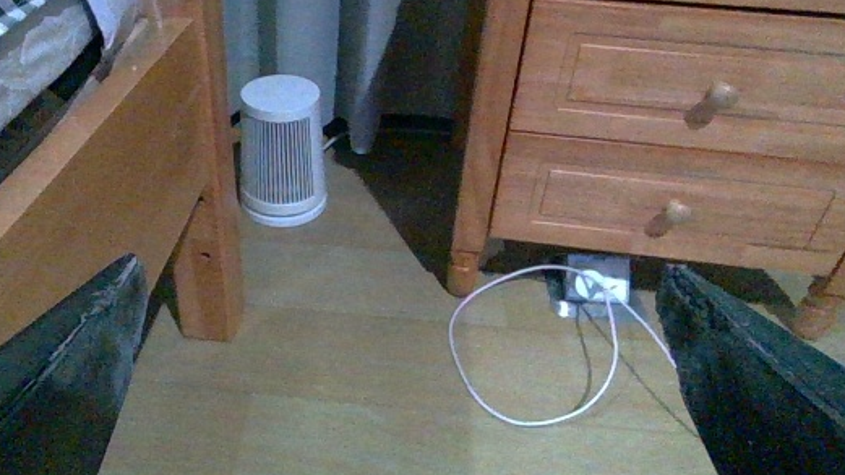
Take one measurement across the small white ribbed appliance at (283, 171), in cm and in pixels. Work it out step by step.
Actual size ≈ 21.8 cm
Edges: (283, 75), (283, 226)
Size in the image = 226 − 75 = 151 px
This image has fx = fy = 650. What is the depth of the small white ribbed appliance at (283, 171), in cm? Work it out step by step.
Depth = focal length × actual size / size in the image = 650 × 21.8 / 151 = 93.8 cm
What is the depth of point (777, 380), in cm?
7.6
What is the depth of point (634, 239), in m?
0.73
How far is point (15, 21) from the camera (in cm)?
32.5
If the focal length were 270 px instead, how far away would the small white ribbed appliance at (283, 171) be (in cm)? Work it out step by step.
Depth = focal length × actual size / size in the image = 270 × 21.8 / 151 = 39.0 cm
